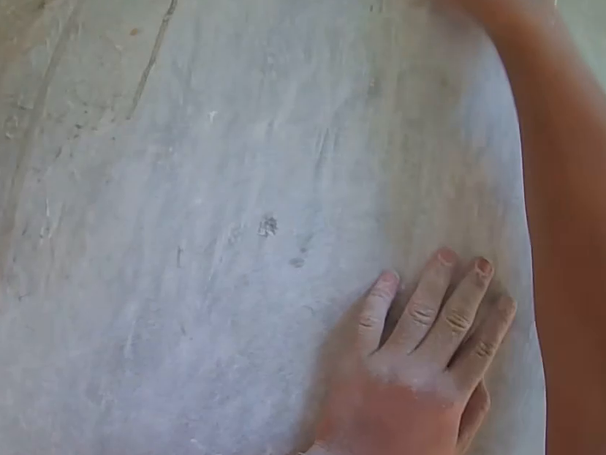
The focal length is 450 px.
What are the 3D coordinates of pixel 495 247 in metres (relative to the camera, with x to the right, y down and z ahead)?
(0.119, 0.007, 0.262)

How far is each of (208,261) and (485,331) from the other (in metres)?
0.17

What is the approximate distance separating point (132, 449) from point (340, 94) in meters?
0.27

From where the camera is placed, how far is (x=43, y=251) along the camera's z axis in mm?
278

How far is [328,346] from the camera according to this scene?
0.26 metres

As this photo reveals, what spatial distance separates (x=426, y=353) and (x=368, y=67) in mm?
182

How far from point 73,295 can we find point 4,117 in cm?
16.3

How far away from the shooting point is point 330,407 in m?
0.23

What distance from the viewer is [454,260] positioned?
254mm

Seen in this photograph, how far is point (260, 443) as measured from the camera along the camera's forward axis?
252mm

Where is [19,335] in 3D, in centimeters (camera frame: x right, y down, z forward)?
(-20.2, 7.1, 27.0)

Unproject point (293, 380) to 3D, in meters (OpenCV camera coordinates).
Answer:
(-0.005, 0.090, 0.257)

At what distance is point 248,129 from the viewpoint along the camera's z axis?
0.925 feet

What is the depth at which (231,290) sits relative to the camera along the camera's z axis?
0.872ft

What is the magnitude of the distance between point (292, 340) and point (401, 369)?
0.237 ft

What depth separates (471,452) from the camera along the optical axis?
24.3cm

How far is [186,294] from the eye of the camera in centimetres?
26.8
